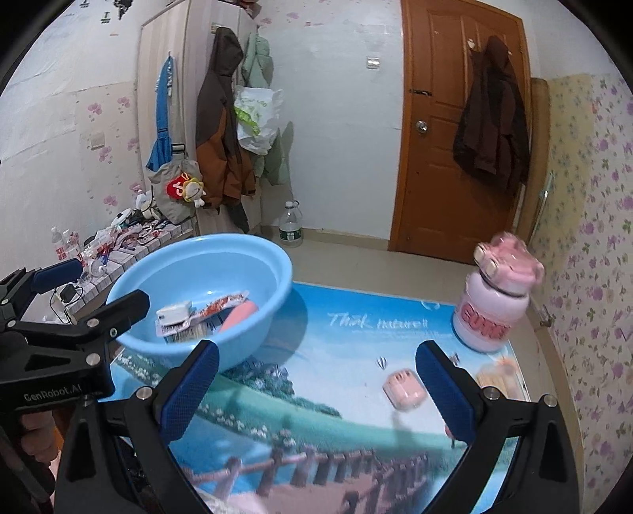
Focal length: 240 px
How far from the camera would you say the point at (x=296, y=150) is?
about 1.521 metres
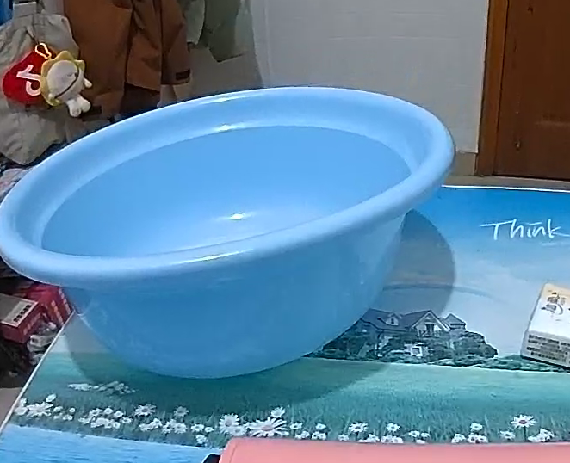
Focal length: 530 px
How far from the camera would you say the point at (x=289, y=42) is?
about 1.679 metres
